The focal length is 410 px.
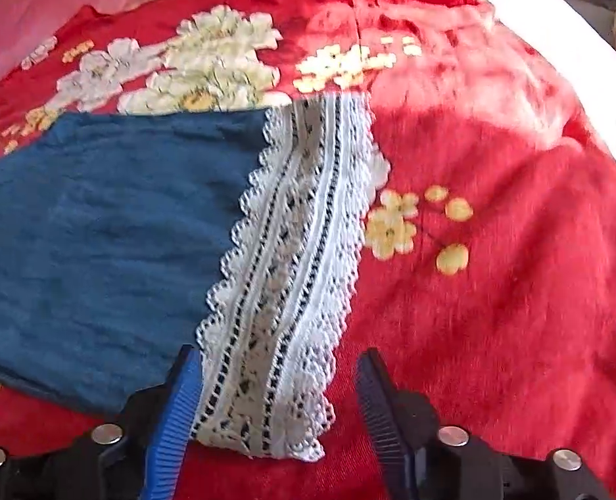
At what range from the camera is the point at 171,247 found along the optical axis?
21.3 centimetres

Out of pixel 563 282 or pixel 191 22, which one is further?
pixel 191 22

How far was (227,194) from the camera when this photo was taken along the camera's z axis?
22.9 centimetres

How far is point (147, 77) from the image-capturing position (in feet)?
1.214

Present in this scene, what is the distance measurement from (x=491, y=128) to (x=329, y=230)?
5.56 inches

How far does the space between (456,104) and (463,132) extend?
3.1cm

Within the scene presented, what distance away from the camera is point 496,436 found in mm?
132

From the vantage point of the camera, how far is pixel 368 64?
1.082ft

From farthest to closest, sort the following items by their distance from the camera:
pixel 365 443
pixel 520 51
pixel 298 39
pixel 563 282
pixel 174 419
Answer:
1. pixel 298 39
2. pixel 520 51
3. pixel 563 282
4. pixel 365 443
5. pixel 174 419

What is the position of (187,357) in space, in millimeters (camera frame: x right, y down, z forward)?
(-34, 30, 108)

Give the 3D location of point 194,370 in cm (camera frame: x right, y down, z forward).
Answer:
(-3.2, 3.4, 10.7)

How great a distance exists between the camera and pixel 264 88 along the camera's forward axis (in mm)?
334

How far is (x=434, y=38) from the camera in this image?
1.121ft

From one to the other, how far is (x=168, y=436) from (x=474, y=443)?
6.7 centimetres

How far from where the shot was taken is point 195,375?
10.9 cm

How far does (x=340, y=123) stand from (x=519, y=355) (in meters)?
0.153

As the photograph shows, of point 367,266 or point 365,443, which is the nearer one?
point 365,443

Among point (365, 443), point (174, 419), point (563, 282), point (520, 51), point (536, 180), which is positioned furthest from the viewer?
point (520, 51)

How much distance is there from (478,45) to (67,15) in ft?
2.501

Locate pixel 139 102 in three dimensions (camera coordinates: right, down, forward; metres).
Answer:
(-0.157, -0.142, 0.341)

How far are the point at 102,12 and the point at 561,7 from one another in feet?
2.884

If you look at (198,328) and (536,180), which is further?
(536,180)

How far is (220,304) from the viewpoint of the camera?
18.9 cm
